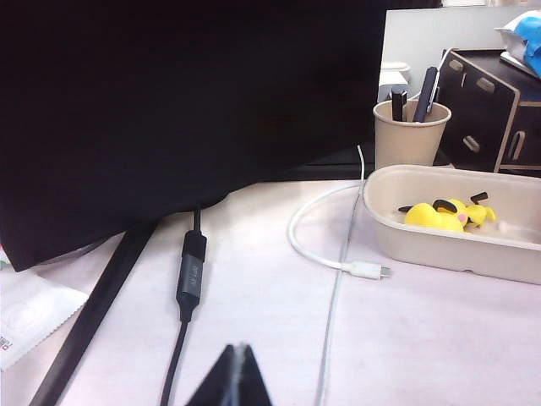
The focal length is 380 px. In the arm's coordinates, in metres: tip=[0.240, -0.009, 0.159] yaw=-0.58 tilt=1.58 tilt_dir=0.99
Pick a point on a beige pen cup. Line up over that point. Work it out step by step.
Beige pen cup: pixel (407, 141)
Going straight down, the gripper lands: below the picture
Gap right in the picture: about 0.131 m
Gap up in the picture: about 0.299 m
Picture right, in the arm's axes = (cos(yaw), sin(yaw)) = (cos(-0.58), sin(-0.58)) = (0.836, -0.548)
Picture up, in the arm's axes = (-sin(yaw), cos(yaw)) = (0.548, 0.836)
Move = gap right * picture right + gap up * picture up = 0.131 * (0.836, -0.548) + 0.299 * (0.548, 0.836) = (0.273, 0.178) m
Target = tip + move = (0.240, -0.009) + (0.273, 0.178) = (0.513, 0.169) m
Distance to move = sqrt(0.273^2 + 0.178^2) = 0.326 m
Lined up before moving (within 0.02 m)? 0.326 >= 0.02, so no
